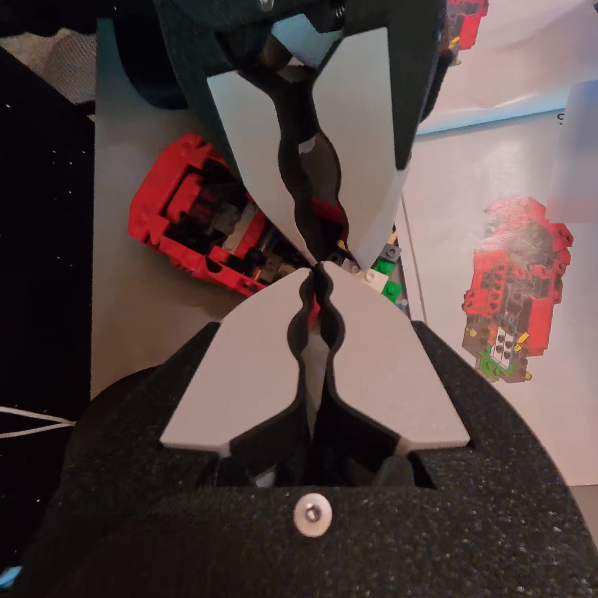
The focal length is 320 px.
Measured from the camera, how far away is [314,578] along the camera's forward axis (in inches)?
1.73

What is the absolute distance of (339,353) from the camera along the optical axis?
8.4 centimetres

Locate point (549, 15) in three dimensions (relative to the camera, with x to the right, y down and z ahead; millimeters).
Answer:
(146, -165, 175)

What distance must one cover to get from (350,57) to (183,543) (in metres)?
0.12

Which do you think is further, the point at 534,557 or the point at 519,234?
the point at 519,234

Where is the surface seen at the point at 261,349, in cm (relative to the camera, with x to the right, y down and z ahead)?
(-1.0, 1.3, 8.7)

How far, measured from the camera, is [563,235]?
0.510 ft

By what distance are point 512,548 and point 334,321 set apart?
6.3 cm

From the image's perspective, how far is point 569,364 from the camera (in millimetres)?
145

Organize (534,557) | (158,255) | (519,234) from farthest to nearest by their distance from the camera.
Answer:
(158,255)
(519,234)
(534,557)

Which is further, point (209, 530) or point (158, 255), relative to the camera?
point (158, 255)

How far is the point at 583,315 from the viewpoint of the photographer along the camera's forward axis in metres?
0.15

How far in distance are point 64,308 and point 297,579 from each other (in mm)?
220

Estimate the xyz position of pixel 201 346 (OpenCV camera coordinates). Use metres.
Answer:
(-0.026, 0.013, 0.089)

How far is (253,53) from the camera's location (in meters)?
0.11

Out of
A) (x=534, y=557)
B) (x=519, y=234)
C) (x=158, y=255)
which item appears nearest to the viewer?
(x=534, y=557)

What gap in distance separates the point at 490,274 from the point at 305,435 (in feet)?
0.41

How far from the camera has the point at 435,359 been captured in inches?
3.19

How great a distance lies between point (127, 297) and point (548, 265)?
9.21 inches

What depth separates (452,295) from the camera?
6.35 inches

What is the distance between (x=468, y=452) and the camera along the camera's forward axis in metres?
0.06

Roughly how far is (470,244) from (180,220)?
6.13 inches

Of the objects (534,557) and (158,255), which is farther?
(158,255)
